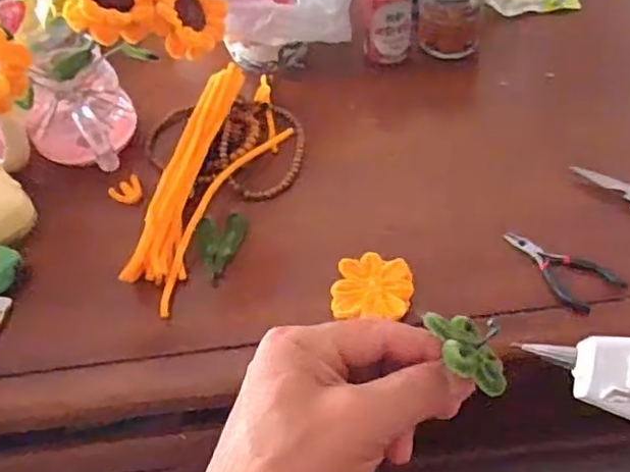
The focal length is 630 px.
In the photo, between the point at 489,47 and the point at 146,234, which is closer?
the point at 146,234

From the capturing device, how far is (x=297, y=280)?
36.49 inches

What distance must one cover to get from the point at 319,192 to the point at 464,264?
0.818 ft

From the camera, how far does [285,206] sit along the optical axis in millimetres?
935

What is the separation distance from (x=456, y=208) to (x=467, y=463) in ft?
1.27

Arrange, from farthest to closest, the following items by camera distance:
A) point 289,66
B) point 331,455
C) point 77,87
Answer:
1. point 289,66
2. point 77,87
3. point 331,455

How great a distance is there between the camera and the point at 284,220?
3.092 feet

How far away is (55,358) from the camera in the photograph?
770mm

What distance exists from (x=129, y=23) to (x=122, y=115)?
23.1 centimetres

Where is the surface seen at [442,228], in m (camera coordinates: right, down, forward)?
(0.202, -0.011, 0.978)

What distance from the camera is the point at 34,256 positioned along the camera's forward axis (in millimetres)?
778

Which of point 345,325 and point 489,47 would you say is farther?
point 489,47

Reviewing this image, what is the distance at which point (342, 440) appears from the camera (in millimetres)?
250

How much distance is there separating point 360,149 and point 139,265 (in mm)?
410

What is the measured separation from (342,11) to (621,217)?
1.373 ft

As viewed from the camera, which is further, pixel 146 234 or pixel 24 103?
pixel 146 234

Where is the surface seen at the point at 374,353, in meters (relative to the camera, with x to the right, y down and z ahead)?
(0.028, 0.054, 0.287)

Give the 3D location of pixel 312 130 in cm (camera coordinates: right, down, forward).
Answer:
(-0.2, -15.1, 93.0)

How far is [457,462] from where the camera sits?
90.9 centimetres

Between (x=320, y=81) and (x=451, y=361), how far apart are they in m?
0.70

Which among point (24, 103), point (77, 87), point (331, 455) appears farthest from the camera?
point (77, 87)

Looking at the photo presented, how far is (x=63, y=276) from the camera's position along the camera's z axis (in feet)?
2.58

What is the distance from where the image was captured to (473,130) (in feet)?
3.17
